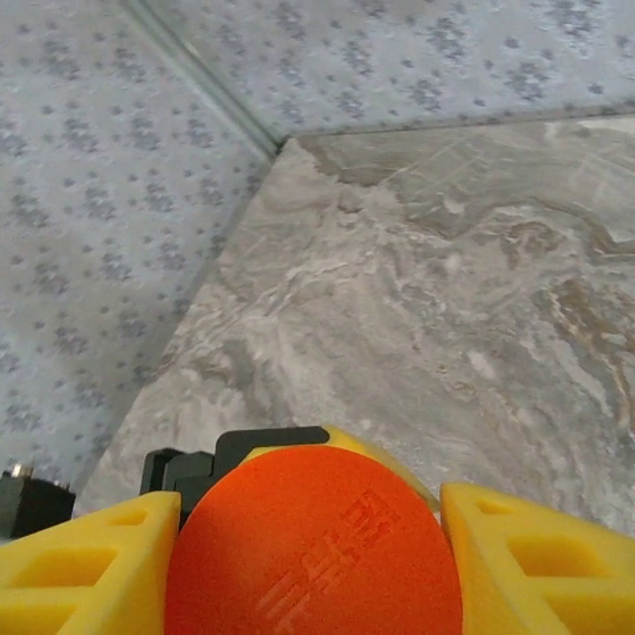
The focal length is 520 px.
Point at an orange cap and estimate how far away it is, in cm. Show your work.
Location: (314, 556)
Opposite edges: (177, 539), (446, 539)
Apparent size = 446 − 177 = 269 px
Real size ≈ 4.3 cm
Depth = focal length × real size / apparent size = 520 × 4.3 / 269 = 8.3 cm
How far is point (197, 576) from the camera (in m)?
0.081
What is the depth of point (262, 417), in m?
0.545
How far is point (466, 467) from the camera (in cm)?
39.1
